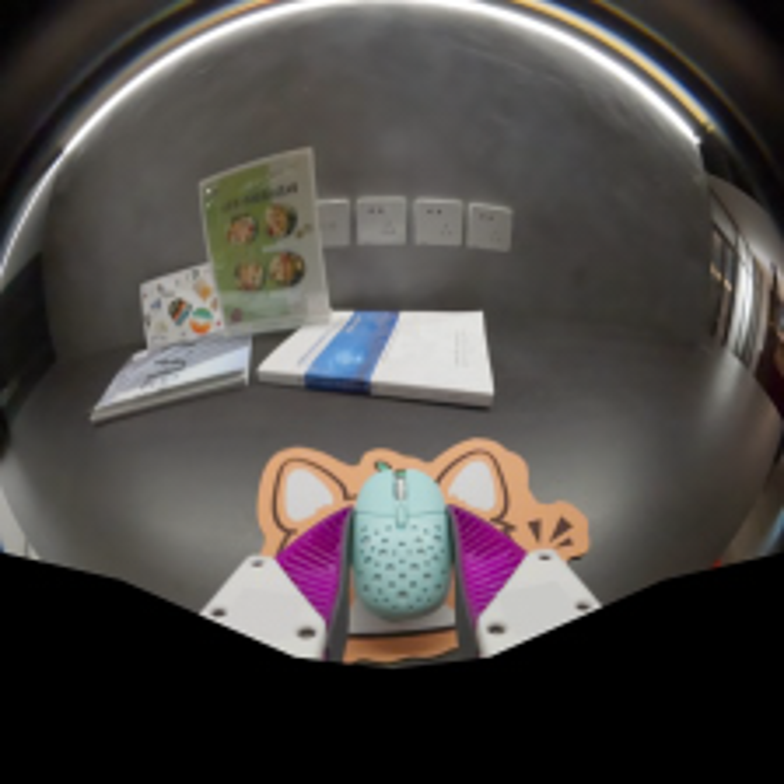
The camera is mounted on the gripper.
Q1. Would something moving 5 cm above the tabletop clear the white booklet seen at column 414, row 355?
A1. Yes

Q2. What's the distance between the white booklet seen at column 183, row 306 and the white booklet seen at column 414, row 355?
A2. approx 48.8 cm

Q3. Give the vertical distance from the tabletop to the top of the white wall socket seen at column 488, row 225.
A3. Its top is 22.8 cm up.

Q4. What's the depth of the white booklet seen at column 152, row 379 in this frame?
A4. 38.6 cm.

